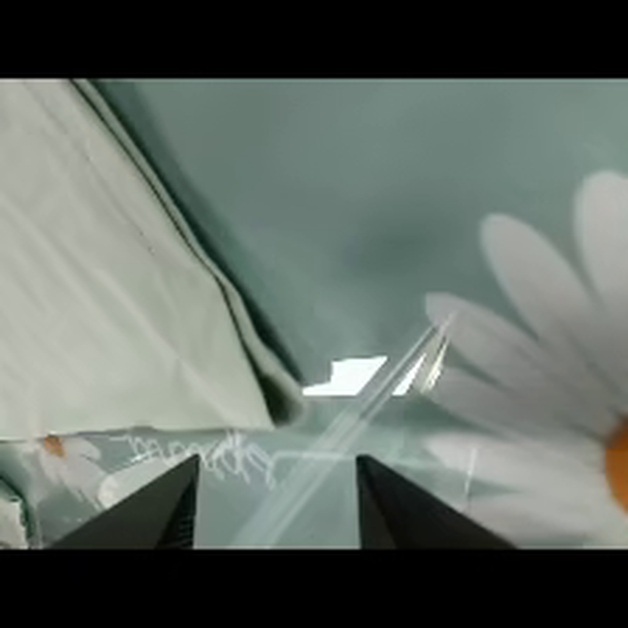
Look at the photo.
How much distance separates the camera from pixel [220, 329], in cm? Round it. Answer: Pixel [220, 329] appears at a camera distance of 20 cm.
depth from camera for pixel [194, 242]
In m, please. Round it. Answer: From the viewpoint of this photo, pixel [194, 242] is 0.18 m away.
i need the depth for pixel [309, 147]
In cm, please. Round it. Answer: The depth of pixel [309, 147] is 14 cm.
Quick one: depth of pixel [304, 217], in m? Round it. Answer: From the lens, pixel [304, 217] is about 0.15 m away.
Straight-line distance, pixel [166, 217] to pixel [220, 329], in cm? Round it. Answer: A straight line from pixel [166, 217] to pixel [220, 329] would be 4 cm long.
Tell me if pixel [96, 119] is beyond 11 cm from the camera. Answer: yep
